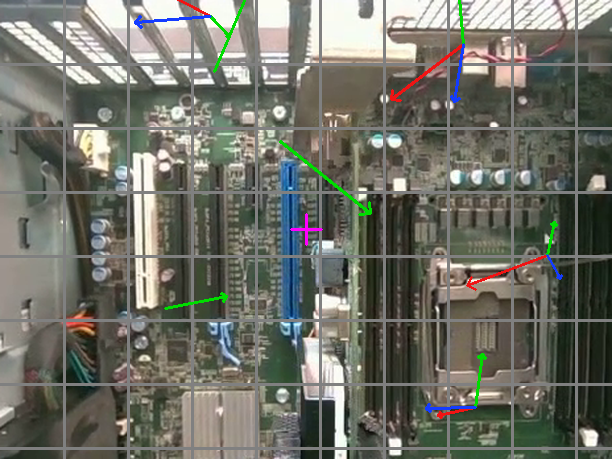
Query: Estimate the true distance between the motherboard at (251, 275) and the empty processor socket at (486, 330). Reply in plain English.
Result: The empty processor socket at (486, 330) lies at a distance from the motherboard at (251, 275) of about 143 millimeters.
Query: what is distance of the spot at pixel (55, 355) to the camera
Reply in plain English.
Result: The depth of the spot at pixel (55, 355) is 234 millimeters.
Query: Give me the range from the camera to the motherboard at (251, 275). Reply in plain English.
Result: Along the camera's viewing axis, the motherboard at (251, 275) is 303 millimeters out.
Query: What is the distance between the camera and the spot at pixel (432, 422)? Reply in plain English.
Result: The scene depth at the spot at pixel (432, 422) is 305 millimeters.
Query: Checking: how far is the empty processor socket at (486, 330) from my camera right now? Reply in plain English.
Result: From where the picture was taken, the empty processor socket at (486, 330) is about 305 millimeters away.
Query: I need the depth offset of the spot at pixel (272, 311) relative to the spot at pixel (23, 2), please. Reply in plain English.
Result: Along the optical axis, the spot at pixel (272, 311) is offset behind the spot at pixel (23, 2) by 109 millimeters.
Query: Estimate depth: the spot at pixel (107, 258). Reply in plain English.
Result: The estimated depth of the spot at pixel (107, 258) from the camera is 296 millimeters.
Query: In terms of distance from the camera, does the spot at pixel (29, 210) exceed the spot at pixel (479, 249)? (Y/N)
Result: N
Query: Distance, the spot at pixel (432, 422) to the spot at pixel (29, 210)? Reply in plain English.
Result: The 3D distance between the spot at pixel (432, 422) and the spot at pixel (29, 210) comes to 250 millimeters.
